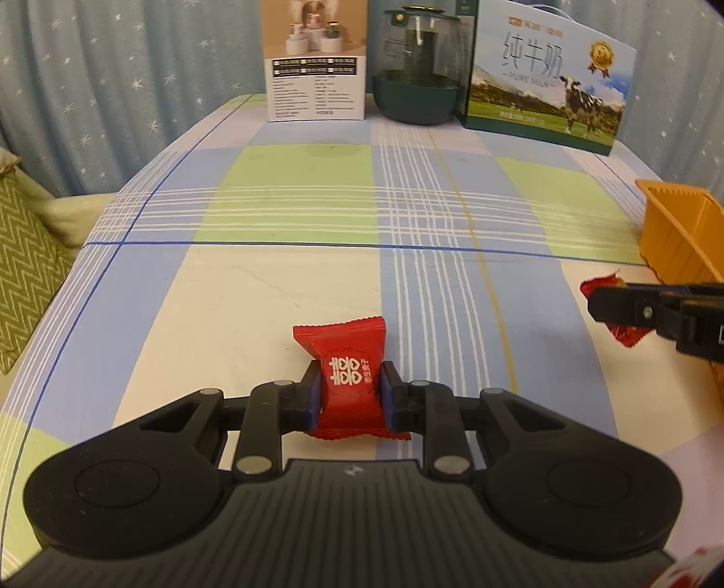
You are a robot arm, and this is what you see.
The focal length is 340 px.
Give me the range from the camera to the surface at (602, 267).
0.238 m

camera to the surface at (374, 114) distance pls
0.443 m

which one is more distant the surface at (471, 152) or the checked tablecloth at (289, 212)
The surface at (471, 152)

